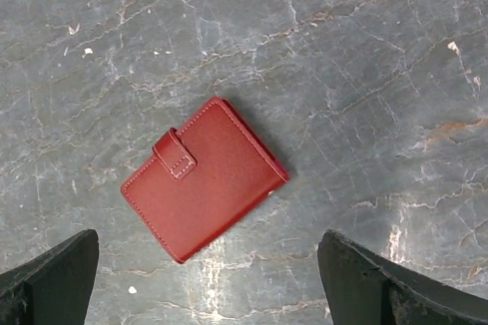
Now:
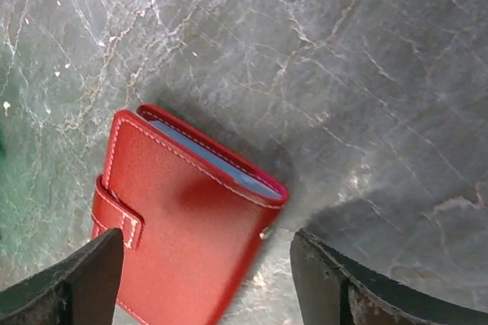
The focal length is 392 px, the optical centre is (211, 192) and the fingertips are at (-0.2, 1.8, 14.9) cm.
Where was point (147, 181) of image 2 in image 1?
[210, 141]
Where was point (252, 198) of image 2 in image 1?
[275, 171]
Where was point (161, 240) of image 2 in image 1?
[201, 179]
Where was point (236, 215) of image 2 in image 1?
[260, 177]
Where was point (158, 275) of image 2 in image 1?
[185, 201]
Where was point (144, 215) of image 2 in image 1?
[198, 160]
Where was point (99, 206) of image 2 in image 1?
[164, 146]
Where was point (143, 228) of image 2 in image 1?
[194, 168]
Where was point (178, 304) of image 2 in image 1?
[185, 226]
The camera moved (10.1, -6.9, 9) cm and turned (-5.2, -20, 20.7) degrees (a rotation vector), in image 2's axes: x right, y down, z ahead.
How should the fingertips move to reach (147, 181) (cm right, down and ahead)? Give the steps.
Match in image 1: (210, 141)
Lens distortion: small
Without the rotation = (210, 141) rotated by (5.2, 20, -20.7) degrees = (324, 79)
Parallax in x = 324 - 147 = 177 px
Pixels from centre = 324 - 211 = 113 px
Depth = (focal length × move right - pixels from centre × move ahead) / parallax = (392 × 10.1 - 113 × 9) / 177 = (3959.2 - 1017) / 177 = 2942.2 / 177 = 16.6 cm
Right of the camera = (x - centre x) × depth / focal length = (147 - 211) × 16.6 / 392 = -2.7 cm
Down from the camera = (y - centre y) × depth / focal length = (181 - 192) × 16.6 / 392 = -0.5 cm
From the fingertips = (right, down, depth) - fingertips = (-2.7, -0.5, 16.6) - (-0.2, 1.8, 14.9) = (-2.5, -2.3, 1.7) cm
Between the fingers? no
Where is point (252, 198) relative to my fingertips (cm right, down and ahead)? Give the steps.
Match in image 1: (275, 171)
Lens distortion: small
Without the rotation = (275, 171) rotated by (5.2, 20, -20.7) degrees = (408, 79)
Parallax in x = 408 - 252 = 156 px
Pixels from centre = 408 - 211 = 197 px
Depth = (focal length × move right - pixels from centre × move ahead) / parallax = (392 × 10.1 - 197 × 9) / 156 = (3959.2 - 1773) / 156 = 2186.2 / 156 = 14.0 cm
Right of the camera = (x - centre x) × depth / focal length = (252 - 211) × 14.0 / 392 = 1.5 cm
Down from the camera = (y - centre y) × depth / focal length = (198 - 192) × 14.0 / 392 = 0.2 cm
From the fingertips = (right, down, depth) - fingertips = (1.5, 0.2, 14.0) - (-0.2, 1.8, 14.9) = (1.7, -1.6, -0.9) cm
Between the fingers? maybe
